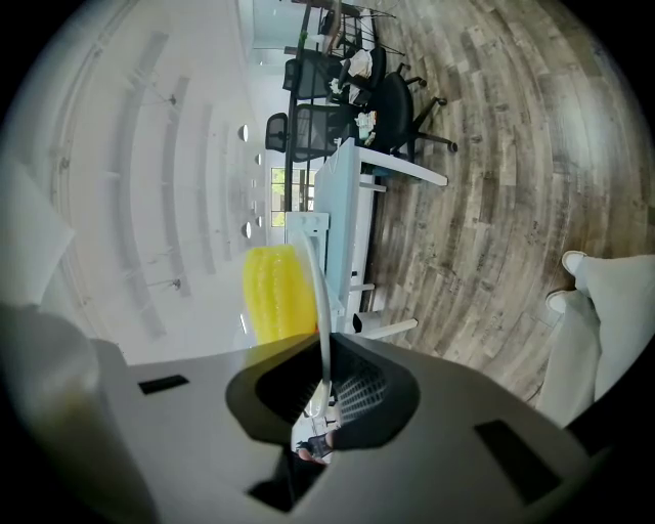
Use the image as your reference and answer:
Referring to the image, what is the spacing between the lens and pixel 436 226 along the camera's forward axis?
3.280ft

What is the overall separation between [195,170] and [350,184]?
499.5 centimetres

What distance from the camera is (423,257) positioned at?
1138 millimetres

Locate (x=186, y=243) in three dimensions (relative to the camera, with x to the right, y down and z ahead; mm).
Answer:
(-3726, -437, 3217)

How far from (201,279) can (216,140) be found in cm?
447.8

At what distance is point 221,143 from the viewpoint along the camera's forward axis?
3855 mm

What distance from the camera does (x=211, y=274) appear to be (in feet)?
14.50

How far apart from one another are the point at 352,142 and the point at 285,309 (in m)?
0.78

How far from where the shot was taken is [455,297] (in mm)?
861

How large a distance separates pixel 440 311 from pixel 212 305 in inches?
191.25

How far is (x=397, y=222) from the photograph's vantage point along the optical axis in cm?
141.0

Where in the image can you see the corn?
(278, 291)

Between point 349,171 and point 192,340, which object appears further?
point 192,340

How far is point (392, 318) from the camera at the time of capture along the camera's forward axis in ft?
4.98

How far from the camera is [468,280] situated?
2.559ft

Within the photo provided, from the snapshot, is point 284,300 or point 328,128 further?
point 328,128

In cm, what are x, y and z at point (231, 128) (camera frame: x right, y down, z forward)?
(-343.3, -467.1, 395.9)

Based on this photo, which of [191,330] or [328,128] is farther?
[191,330]
